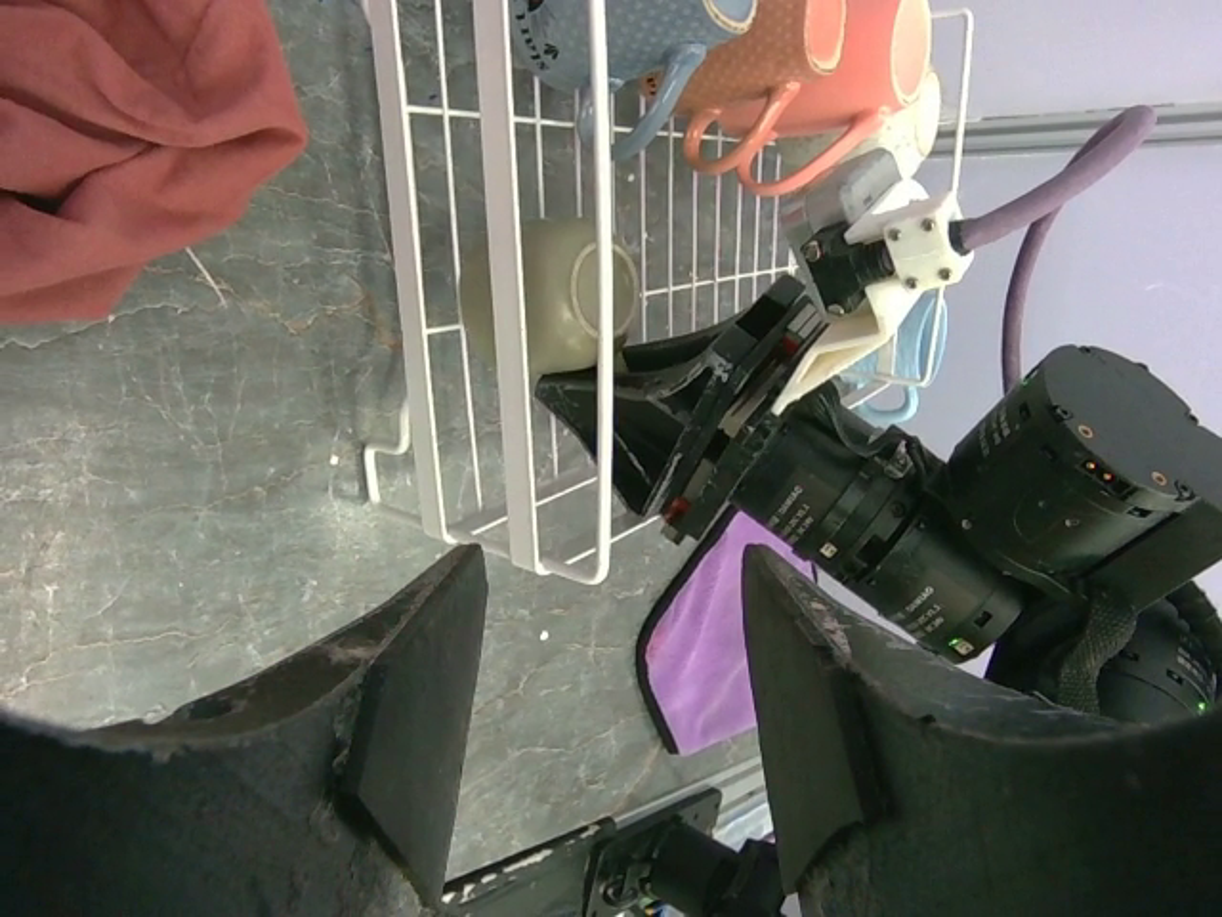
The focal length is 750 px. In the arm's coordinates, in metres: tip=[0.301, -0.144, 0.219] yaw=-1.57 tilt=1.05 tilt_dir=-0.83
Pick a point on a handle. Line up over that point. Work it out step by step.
Handle: at (757, 138)
Spot straight below the gripper: (164, 426)
Gap right in the image: about 0.243 m
Gap up in the image: about 0.117 m
Image right, in the arm's axes = (cos(yaw), sin(yaw)) = (cos(-1.57), sin(-1.57)) = (0.001, -1.000)
Image up, in the arm's axes = (-sin(yaw), cos(yaw)) = (1.000, 0.001)
Move = gap right * image right + gap up * image up = 0.243 * (0.001, -1.000) + 0.117 * (1.000, 0.001) = (0.117, -0.243) m
Target = tip + move = (0.301, -0.144) + (0.117, -0.243) = (0.418, -0.387) m
Length of the move = sqrt(0.117^2 + (-0.243)^2) = 0.270 m
Lined up to begin with (within 0.02 m)? 0.270 >= 0.02, so no
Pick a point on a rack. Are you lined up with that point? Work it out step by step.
Rack: at (524, 476)
Spot straight below the gripper: (164, 426)
Gap right in the image: about 0.077 m
Gap up in the image: about -0.019 m
Image right, in the arm's axes = (cos(yaw), sin(yaw)) = (cos(-1.57), sin(-1.57)) = (0.001, -1.000)
Image up, in the arm's axes = (-sin(yaw), cos(yaw)) = (1.000, 0.001)
Move = gap right * image right + gap up * image up = 0.077 * (0.001, -1.000) + (-0.019) * (1.000, 0.001) = (-0.019, -0.077) m
Target = tip + move = (0.301, -0.144) + (-0.019, -0.077) = (0.282, -0.221) m
Length of the move = sqrt((-0.019)^2 + (-0.077)^2) = 0.079 m
Lined up (within 0.02 m)? 0.079 >= 0.02, so no
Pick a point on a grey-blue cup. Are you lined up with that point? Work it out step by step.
Grey-blue cup: at (669, 37)
Spot straight below the gripper: (164, 426)
Gap right in the image: about 0.150 m
Gap up in the image: about 0.141 m
Image right, in the arm's axes = (cos(yaw), sin(yaw)) = (cos(-1.57), sin(-1.57)) = (0.001, -1.000)
Image up, in the arm's axes = (-sin(yaw), cos(yaw)) = (1.000, 0.001)
Move = gap right * image right + gap up * image up = 0.150 * (0.001, -1.000) + 0.141 * (1.000, 0.001) = (0.141, -0.150) m
Target = tip + move = (0.301, -0.144) + (0.141, -0.150) = (0.442, -0.294) m
Length of the move = sqrt(0.141^2 + (-0.150)^2) = 0.206 m
Lined up (within 0.02 m)? 0.206 >= 0.02, so no
